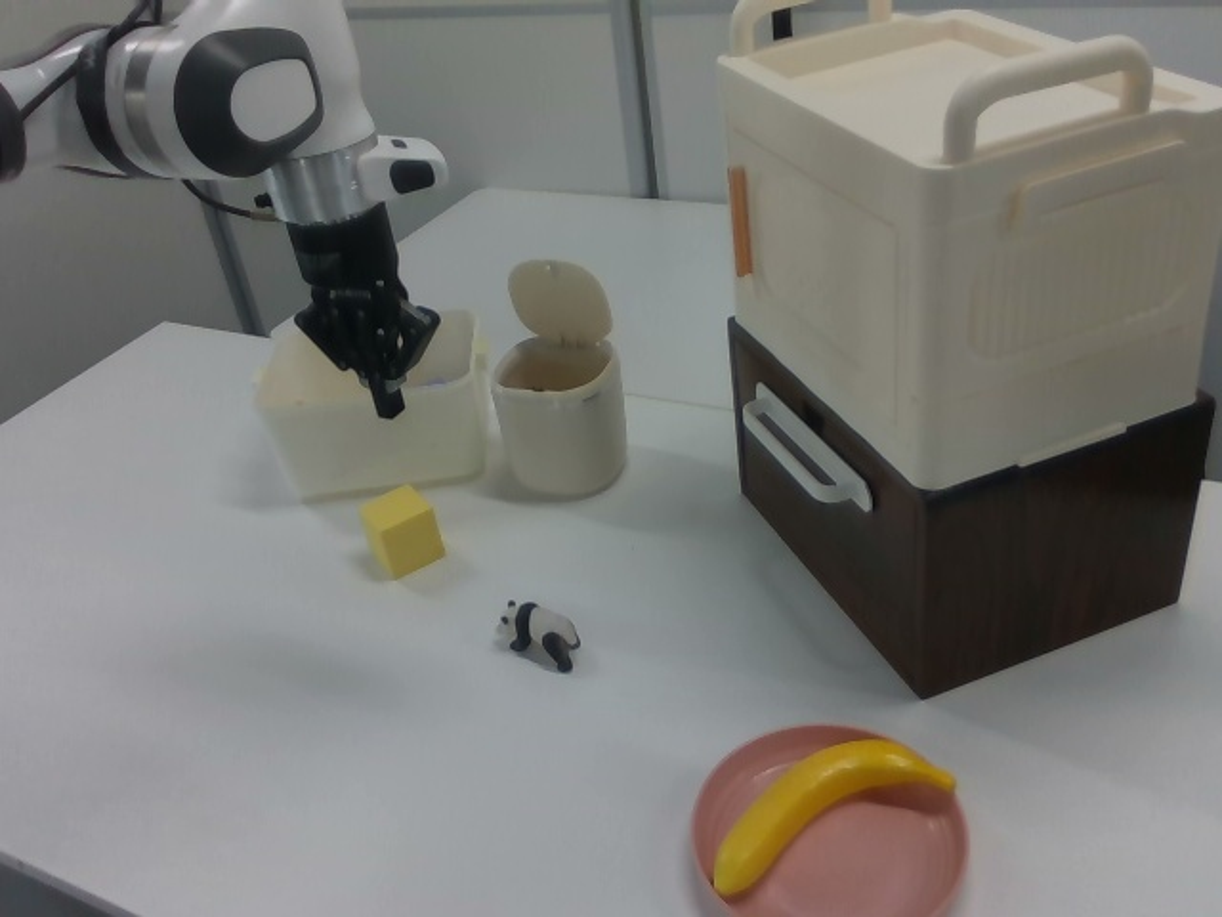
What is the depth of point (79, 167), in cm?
77.3
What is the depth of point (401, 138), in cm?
87.2
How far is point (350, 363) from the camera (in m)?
0.935
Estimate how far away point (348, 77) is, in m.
0.801
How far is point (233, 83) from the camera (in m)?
0.707
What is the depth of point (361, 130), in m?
0.821
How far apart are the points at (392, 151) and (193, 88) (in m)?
0.163
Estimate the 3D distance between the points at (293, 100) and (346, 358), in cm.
24.2
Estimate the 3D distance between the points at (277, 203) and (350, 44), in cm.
12.3
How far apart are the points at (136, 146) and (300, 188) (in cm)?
11.6
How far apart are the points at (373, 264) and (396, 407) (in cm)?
13.2
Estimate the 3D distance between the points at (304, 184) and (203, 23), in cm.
12.9
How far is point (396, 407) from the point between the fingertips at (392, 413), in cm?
1.7
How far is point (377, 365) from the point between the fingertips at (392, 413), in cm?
5.4
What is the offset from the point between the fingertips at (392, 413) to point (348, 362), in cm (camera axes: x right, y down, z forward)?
-3.1, -4.1, -2.6
